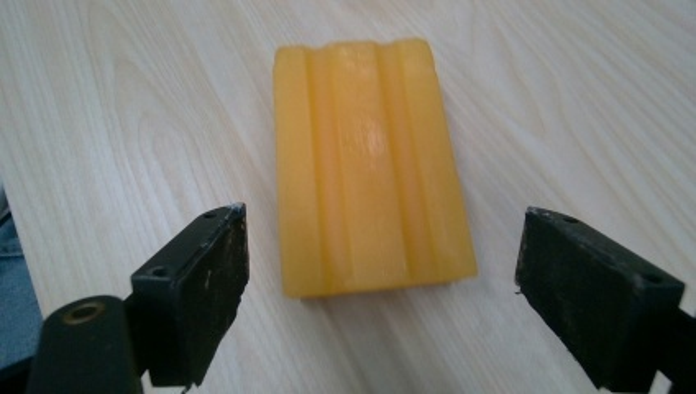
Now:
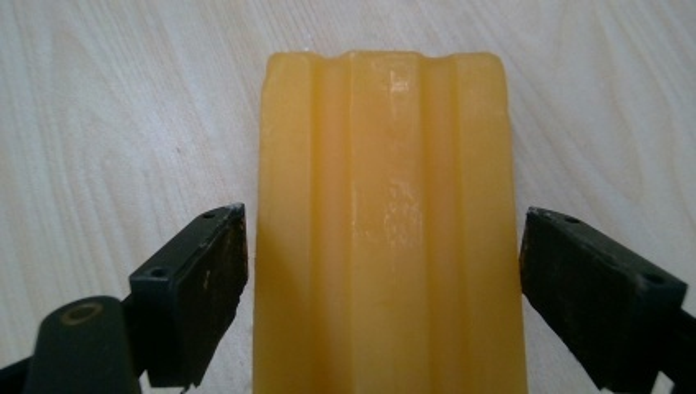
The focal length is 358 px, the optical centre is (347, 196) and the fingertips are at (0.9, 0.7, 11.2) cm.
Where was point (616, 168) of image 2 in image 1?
[524, 116]
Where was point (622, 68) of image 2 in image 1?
[518, 54]
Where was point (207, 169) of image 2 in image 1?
[236, 150]
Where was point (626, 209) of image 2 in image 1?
[535, 142]
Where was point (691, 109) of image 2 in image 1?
[567, 76]
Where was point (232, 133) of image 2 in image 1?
[251, 122]
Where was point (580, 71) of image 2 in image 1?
[489, 58]
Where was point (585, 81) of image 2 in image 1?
[493, 63]
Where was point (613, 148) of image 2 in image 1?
[519, 104]
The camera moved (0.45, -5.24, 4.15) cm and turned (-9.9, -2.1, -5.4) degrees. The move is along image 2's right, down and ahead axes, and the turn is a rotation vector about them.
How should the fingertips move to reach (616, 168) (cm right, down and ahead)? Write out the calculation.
Match in image 1: (524, 116)
Lens distortion: small
Without the rotation = (524, 116) rotated by (9.9, 2.1, 5.4) degrees = (561, 65)
Parallax in y = 65 - 168 = -103 px
Pixels from centre = 65 - 196 = -131 px
Depth = (focal length · move down - pixels from centre · move ahead) / parallax = (358 · (-5.24) - (-131) · 4.15) / (-103) = (-1875.92 - (-543.65)) / (-103) = -1332.27 / (-103) = 12.9 cm
Right of the camera = (x - centre x) · depth / focal length = (616 - 347) · 12.9 / 358 = 9.7 cm
Down from the camera = (y - centre y) · depth / focal length = (168 - 196) · 12.9 / 358 = -1.0 cm
Offset = (right, down, depth) - fingertips = (9.7, -1.0, 12.9) - (0.9, 0.7, 11.2) = (8.8, -1.7, 1.7) cm
Between the fingers? no
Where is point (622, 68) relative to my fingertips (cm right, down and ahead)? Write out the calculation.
Match in image 1: (518, 54)
Lens distortion: small
Without the rotation = (518, 54) rotated by (9.9, 2.1, 5.4) degrees = (567, -7)
Parallax in y = -7 - 68 = -75 px
Pixels from centre = -7 - 196 = -203 px
Depth = (focal length · move down - pixels from centre · move ahead) / parallax = (358 · (-5.24) - (-203) · 4.15) / (-75) = (-1875.92 - (-842.45)) / (-75) = -1033.47 / (-75) = 13.8 cm
Right of the camera = (x - centre x) · depth / focal length = (622 - 347) · 13.8 / 358 = 10.6 cm
Down from the camera = (y - centre y) · depth / focal length = (68 - 196) · 13.8 / 358 = -4.9 cm
Offset = (right, down, depth) - fingertips = (10.6, -4.9, 13.8) - (0.9, 0.7, 11.2) = (9.7, -5.6, 2.6) cm
Between the fingers? no
